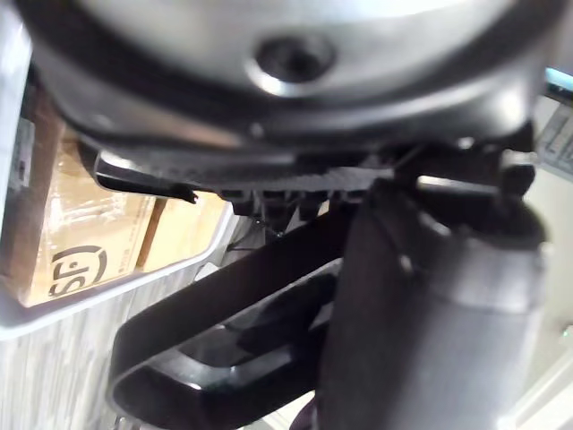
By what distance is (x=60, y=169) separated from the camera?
0.292m

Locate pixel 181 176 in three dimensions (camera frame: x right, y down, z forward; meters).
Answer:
(-0.028, -0.013, 0.063)

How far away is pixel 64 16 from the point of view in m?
0.040

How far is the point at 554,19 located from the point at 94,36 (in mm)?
72

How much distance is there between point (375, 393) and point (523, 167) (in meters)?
0.059

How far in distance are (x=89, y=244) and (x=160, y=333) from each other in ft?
1.157

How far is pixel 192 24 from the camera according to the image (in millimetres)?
40

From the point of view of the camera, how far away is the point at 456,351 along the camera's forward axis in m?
0.046

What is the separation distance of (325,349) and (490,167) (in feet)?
0.191

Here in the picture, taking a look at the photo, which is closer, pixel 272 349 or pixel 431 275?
pixel 431 275

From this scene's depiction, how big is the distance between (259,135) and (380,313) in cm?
4.2

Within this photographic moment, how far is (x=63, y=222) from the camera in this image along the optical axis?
1.069 feet

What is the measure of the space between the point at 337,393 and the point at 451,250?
1.78 inches

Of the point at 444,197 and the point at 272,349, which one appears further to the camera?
the point at 272,349

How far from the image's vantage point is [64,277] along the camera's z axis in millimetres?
365

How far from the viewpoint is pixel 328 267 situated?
97 mm

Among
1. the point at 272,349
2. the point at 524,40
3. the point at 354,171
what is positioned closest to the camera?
the point at 524,40

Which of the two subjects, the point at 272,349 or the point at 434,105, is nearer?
the point at 434,105

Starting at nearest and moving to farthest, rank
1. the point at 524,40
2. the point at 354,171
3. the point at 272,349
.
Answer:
the point at 524,40 < the point at 354,171 < the point at 272,349

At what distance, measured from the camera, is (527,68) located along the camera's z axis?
1.71 inches

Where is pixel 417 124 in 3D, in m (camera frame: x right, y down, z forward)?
(0.022, -0.019, 0.049)

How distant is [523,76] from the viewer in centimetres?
4.4

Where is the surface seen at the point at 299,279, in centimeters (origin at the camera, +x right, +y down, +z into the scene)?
(0.0, 1.8, 9.8)
